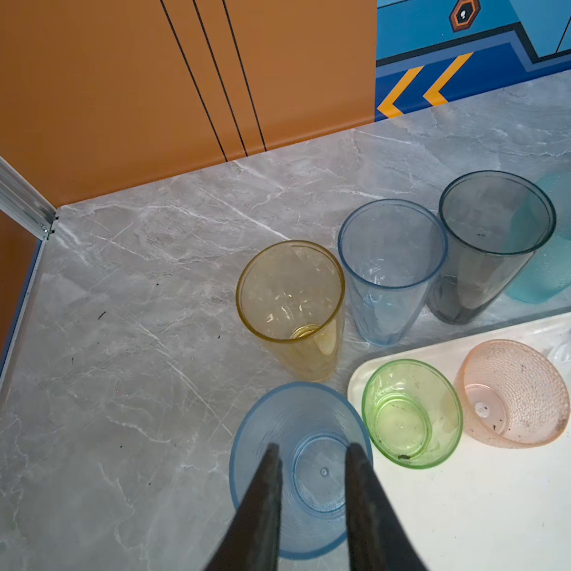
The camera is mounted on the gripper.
[request] please estimate depth for the short blue tumbler near (316, 482)
Report lengths in cm. No need to be exact. Don't use digits.
[reply] thirty centimetres
[request] In the tool frame, what is the left/right and up/down move toward the short blue tumbler near (316, 482), in cm? No need to be exact. Don't use digits.
[reply] zero centimetres to the right / twenty centimetres down
